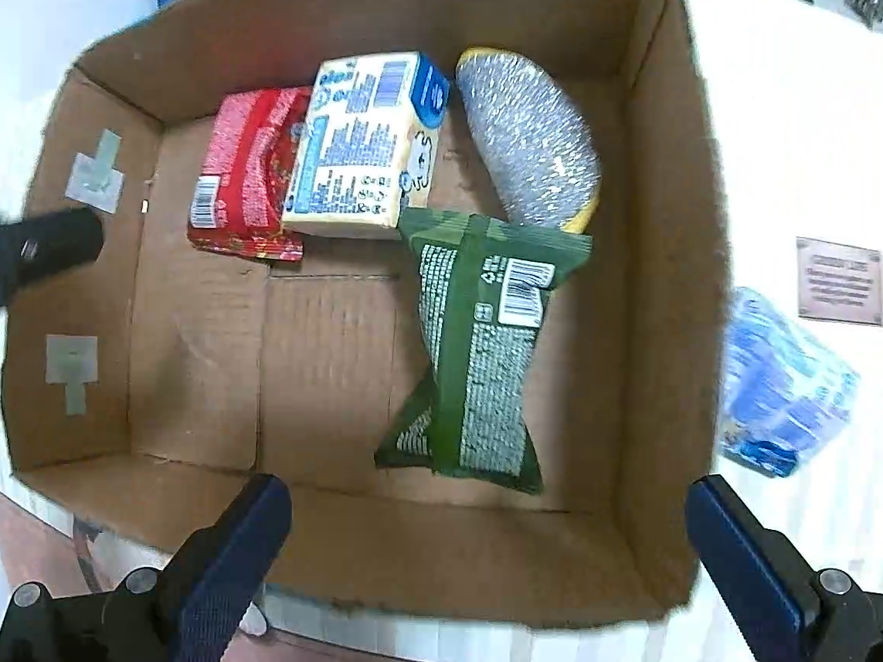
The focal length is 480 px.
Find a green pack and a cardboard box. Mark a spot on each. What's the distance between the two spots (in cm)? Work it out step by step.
Green pack: at (491, 275), depth ~ 19.3 cm
Cardboard box: at (229, 369), depth ~ 26.2 cm
Gap across the image ~ 16.5 cm
Depth gap = 26.2 - 19.3 = 6.9 cm
Straight-line distance = sqrt(gap across the image**2 + depth gap**2) = sqrt(16.5**2 + 6.9**2) = 17.9 cm
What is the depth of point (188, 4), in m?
0.162
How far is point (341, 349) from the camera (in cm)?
25.5
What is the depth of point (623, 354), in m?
0.235
